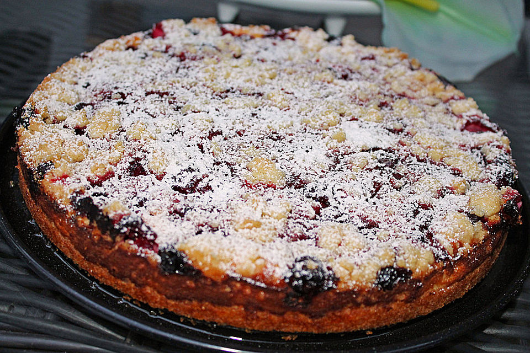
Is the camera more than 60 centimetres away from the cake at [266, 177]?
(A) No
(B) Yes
A
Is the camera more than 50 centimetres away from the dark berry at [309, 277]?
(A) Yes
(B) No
B
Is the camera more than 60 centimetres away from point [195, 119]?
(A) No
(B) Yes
A
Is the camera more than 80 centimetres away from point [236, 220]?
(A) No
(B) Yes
A
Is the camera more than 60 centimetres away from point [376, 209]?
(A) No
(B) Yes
A
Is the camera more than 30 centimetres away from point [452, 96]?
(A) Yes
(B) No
A
